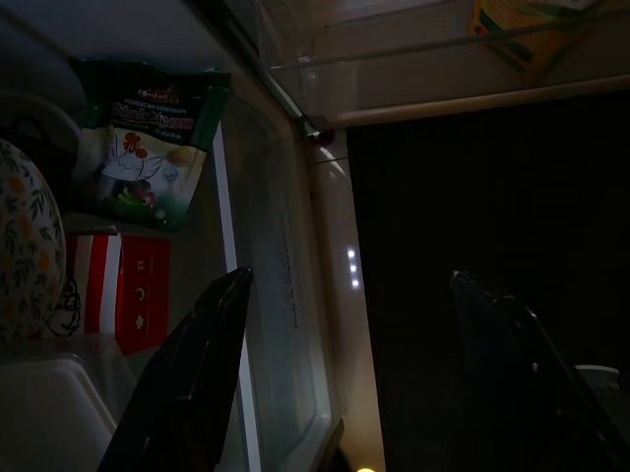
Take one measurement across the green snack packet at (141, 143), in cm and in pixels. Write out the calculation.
Physical size ≈ 15.9 cm
Opposite edges: (132, 222), (151, 67)
Size in pixels = √((151 − 132)² + (222 − 67)²) = 156 px
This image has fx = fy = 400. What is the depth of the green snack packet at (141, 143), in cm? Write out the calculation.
Depth = focal length × physical size ÷ size in pixels = 400 × 15.9 ÷ 156 = 40.8 cm
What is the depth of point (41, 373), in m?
0.30
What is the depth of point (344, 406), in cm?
65.7
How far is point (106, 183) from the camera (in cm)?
40.0
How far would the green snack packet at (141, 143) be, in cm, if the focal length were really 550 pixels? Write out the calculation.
Depth = focal length × physical size ÷ size in pixels = 550 × 15.9 ÷ 156 = 56.1 cm
